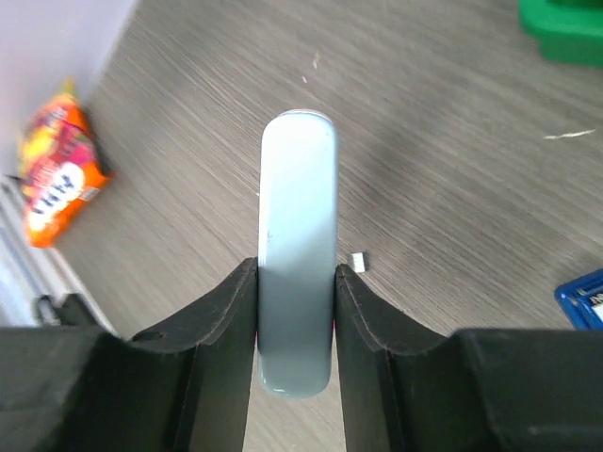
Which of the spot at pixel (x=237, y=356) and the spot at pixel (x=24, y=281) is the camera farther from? spot at pixel (x=24, y=281)
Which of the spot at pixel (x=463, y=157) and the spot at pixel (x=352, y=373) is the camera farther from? spot at pixel (x=463, y=157)
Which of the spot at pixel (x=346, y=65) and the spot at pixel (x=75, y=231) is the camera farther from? spot at pixel (x=75, y=231)
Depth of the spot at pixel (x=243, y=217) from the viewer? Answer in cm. 32.1
